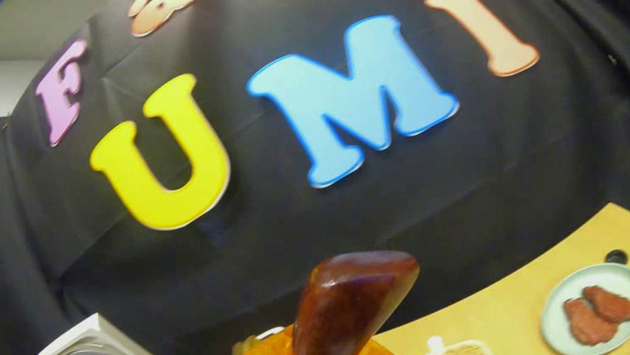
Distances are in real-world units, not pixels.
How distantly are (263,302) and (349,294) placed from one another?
574 mm

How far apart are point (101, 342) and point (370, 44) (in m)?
0.735

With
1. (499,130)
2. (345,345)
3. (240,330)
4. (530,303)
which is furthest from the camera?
(240,330)

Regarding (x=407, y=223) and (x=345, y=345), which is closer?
(x=345, y=345)

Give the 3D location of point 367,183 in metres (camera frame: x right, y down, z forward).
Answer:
(0.102, 0.011, 0.524)

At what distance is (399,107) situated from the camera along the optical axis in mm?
509

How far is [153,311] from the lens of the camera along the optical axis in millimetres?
551

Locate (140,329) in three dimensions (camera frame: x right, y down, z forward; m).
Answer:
(-0.486, 0.451, 0.530)

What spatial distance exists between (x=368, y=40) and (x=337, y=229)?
1.463ft

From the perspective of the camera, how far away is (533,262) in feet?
1.318

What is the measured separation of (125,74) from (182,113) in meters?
0.234

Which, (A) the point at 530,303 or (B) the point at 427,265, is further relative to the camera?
(B) the point at 427,265

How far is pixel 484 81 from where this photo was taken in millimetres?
478

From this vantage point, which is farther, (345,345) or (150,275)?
(150,275)

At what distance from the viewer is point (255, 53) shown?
0.505 m

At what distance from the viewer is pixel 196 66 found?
507 millimetres

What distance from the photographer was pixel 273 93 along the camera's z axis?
512 mm

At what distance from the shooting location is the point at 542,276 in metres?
0.353

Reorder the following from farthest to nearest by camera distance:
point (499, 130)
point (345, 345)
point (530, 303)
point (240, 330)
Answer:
1. point (240, 330)
2. point (499, 130)
3. point (530, 303)
4. point (345, 345)

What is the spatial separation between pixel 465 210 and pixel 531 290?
0.235 meters

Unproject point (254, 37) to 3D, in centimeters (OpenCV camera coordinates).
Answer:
(-12.4, -33.7, 50.3)

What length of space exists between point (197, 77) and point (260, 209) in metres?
0.344

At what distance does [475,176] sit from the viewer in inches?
19.67
